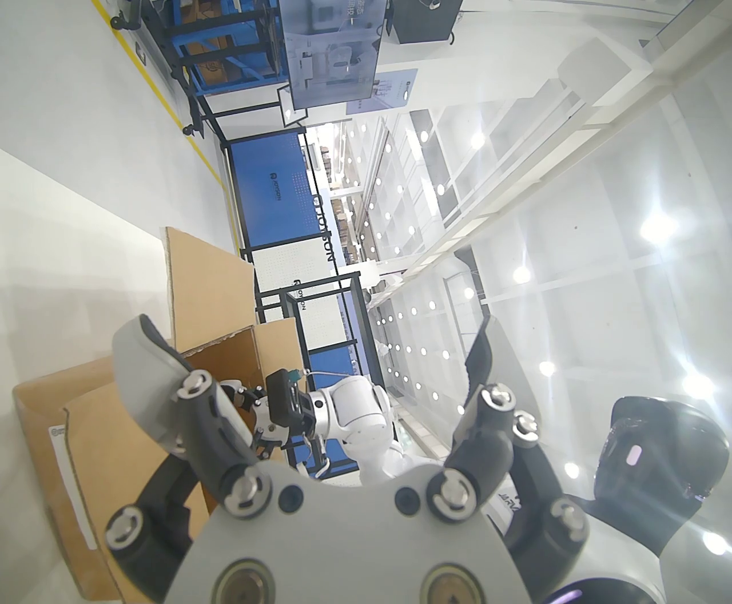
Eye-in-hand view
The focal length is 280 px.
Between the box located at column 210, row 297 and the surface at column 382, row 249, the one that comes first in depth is the box located at column 210, row 297.
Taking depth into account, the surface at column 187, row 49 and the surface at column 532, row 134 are 14.5 feet apart.
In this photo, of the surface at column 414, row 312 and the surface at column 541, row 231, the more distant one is the surface at column 414, row 312.
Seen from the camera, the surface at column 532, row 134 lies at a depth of 12.6 feet.
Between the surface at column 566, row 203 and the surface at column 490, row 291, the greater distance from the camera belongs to the surface at column 490, row 291.
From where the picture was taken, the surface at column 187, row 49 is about 7.1 feet away.
